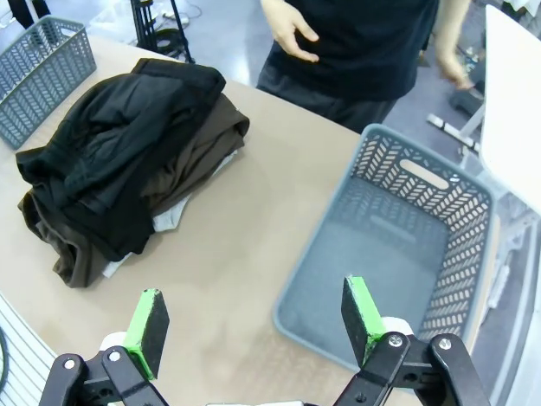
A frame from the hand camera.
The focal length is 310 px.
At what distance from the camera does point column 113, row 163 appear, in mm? roughly 349 millimeters
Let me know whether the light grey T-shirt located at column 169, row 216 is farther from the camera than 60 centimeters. no
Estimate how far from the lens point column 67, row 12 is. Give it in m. roughly 2.261 meters
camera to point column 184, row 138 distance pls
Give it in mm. roughly 411 millimeters
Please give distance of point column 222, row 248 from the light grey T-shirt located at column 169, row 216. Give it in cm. roughly 9.2 centimeters
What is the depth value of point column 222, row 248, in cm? roughly 45.4 centimeters
